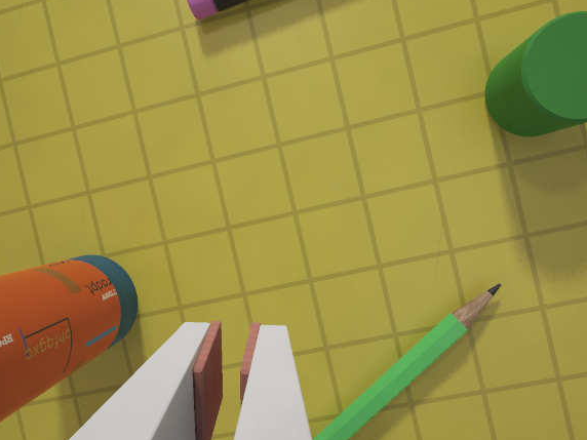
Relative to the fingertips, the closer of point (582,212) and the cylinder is the cylinder.
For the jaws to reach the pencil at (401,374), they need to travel 5 centimeters right, 6 centimeters down and 8 centimeters forward.
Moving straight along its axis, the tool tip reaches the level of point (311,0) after 12 centimeters.
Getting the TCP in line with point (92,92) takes 8 centimeters left and 5 centimeters up.
